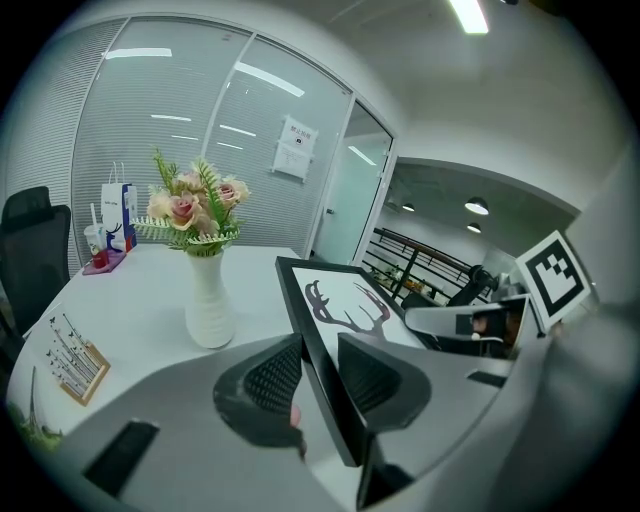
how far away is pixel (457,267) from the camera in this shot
Close to 4 ft.
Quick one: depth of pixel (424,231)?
Approximately 16 ft.
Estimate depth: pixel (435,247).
15 ft.
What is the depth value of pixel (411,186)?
Close to 15 ft.
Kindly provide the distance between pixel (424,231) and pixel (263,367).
My estimate is 20 ft.
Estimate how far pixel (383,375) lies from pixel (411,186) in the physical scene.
About 21 ft apart.
